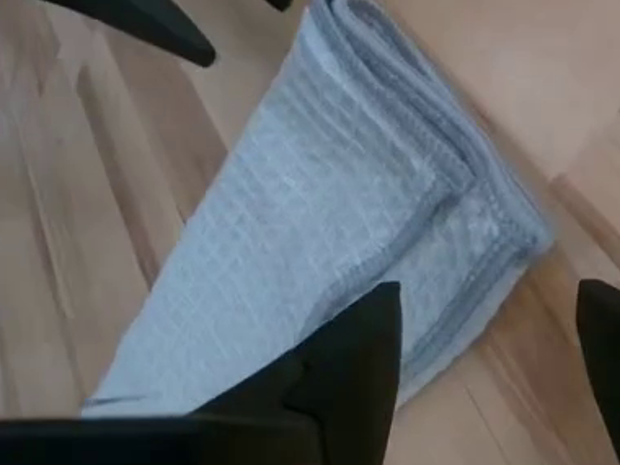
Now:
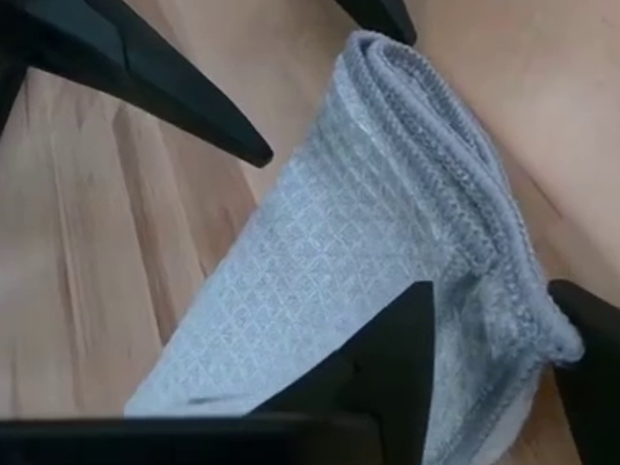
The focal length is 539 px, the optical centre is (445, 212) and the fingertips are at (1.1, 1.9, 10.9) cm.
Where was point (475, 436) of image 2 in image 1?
[450, 326]
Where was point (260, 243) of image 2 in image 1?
[236, 185]
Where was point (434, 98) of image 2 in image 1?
[394, 47]
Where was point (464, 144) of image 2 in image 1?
[432, 87]
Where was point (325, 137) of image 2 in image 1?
[295, 86]
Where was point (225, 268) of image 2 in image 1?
[205, 209]
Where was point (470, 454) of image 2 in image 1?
[443, 345]
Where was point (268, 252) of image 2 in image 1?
[245, 192]
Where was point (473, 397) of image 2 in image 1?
[453, 291]
